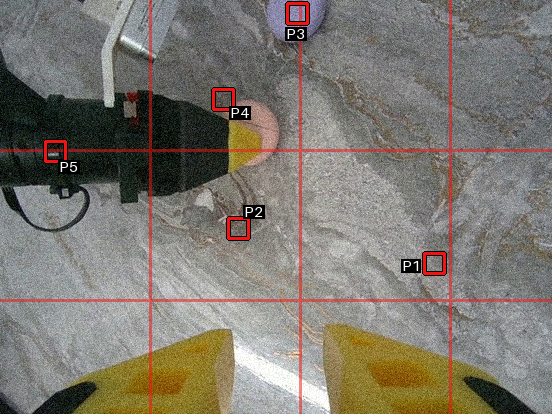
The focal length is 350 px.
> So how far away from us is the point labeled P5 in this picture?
7.6 in
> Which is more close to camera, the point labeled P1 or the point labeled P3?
The point labeled P1
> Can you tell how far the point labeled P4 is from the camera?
12.6 in
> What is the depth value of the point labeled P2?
11.8 in
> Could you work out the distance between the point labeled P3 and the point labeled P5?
8.0 in
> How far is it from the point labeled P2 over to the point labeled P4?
4.7 in
